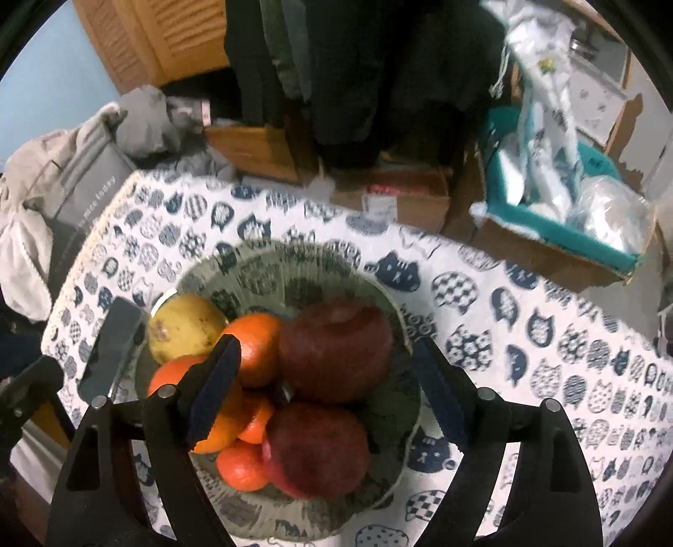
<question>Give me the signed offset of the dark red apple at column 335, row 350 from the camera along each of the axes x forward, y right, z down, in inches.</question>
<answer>5.4, 0.2, 1.7</answer>
